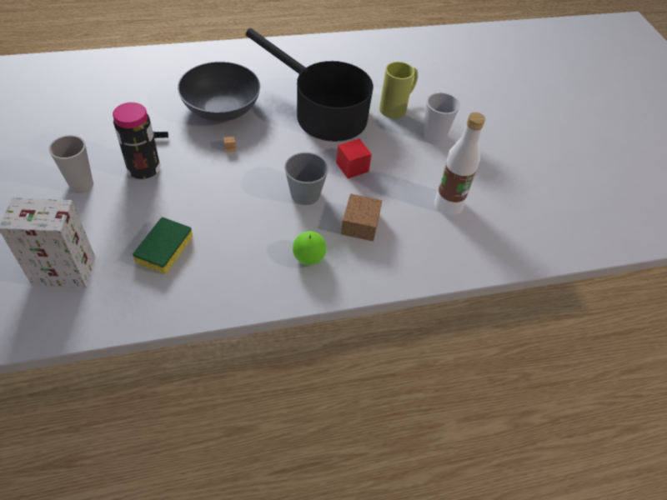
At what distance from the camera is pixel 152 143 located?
3.866 feet

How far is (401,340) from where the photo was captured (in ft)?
5.994

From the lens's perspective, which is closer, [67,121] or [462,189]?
[462,189]

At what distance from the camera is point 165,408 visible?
5.398 feet

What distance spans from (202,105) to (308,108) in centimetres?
26.3

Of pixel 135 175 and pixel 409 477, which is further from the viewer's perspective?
pixel 409 477

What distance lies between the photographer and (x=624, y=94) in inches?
59.72

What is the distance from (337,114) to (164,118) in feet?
1.300

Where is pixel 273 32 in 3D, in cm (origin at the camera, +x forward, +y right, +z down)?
(279.4, -28.4, -102.4)

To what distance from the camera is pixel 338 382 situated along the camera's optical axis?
67.98 inches

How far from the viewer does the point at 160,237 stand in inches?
43.43

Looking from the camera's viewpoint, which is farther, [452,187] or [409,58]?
[409,58]

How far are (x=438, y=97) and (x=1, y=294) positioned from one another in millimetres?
956

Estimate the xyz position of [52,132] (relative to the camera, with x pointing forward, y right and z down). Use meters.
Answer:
(1.295, -0.612, -0.257)

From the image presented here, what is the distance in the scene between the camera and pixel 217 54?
1506 mm

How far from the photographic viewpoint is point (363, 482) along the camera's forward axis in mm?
1560

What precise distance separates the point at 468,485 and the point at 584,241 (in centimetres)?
75.4
